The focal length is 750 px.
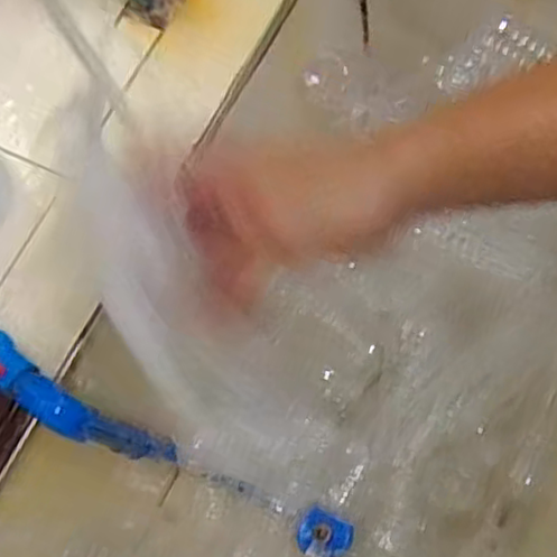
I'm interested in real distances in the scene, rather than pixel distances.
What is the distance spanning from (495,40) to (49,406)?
0.519 m

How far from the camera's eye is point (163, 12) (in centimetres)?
69.3

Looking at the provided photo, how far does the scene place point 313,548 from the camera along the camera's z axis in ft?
2.382

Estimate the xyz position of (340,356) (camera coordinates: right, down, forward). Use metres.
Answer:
(0.062, 0.078, 0.734)

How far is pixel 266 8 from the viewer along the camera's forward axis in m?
0.712

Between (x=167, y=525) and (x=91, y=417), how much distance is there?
34.4 cm

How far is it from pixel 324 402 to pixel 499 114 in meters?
0.446

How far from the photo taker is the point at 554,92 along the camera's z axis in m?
0.341

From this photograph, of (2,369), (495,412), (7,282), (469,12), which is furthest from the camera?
(469,12)

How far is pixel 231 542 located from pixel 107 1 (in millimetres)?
572

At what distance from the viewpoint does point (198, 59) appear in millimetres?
702

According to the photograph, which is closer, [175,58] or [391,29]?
[175,58]

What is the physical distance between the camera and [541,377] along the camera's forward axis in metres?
0.654

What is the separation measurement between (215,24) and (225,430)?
379 mm

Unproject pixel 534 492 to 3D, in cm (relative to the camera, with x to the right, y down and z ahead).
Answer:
(24.4, 20.5, 67.9)

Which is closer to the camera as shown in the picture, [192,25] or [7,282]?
[7,282]

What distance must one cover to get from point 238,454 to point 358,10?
51.2 cm

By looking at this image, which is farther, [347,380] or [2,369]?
[347,380]

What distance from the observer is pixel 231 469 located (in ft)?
2.404

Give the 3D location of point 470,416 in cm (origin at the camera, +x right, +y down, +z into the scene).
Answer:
(18.2, 13.1, 68.4)

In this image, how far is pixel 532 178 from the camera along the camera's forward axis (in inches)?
14.02

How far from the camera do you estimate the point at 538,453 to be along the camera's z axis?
673 millimetres

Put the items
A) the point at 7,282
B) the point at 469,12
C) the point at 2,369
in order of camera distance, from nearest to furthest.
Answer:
1. the point at 2,369
2. the point at 7,282
3. the point at 469,12
